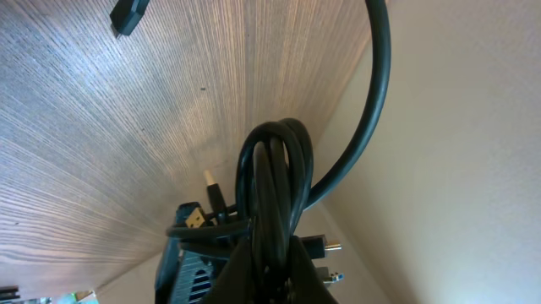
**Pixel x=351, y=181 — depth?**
Roughly 0.756 meters from the viewpoint.

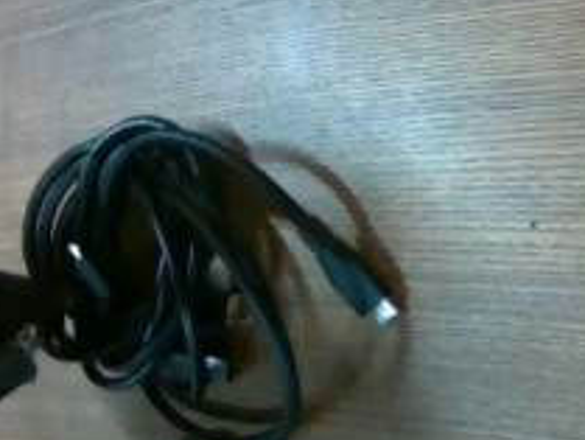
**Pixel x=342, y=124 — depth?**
Roughly 0.340 meters from the viewpoint.

